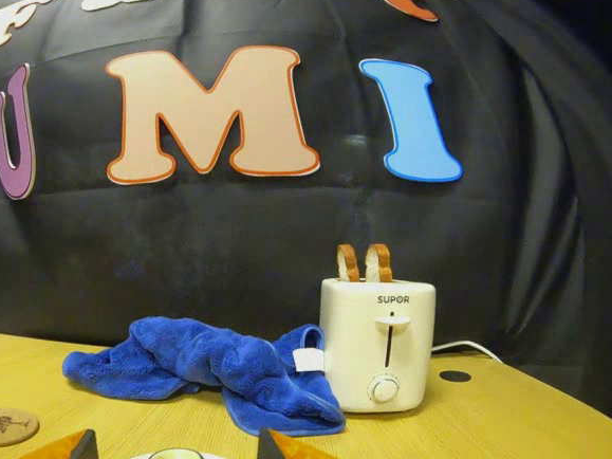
Q1. distance the surface at (461, 347) and the surface at (237, 414)
(in inches) Tell me briefly.
A1. About 19.5 in, straight-line.

Q2. Distance from camera to the surface at (17, 141): does it exceed 32 in? Reply YES or NO.
A2. NO

Q3. Can you tell how far the surface at (81, 324) is from the camera in inches? Tell me briefly.
A3. The surface at (81, 324) sits about 20.9 in away.

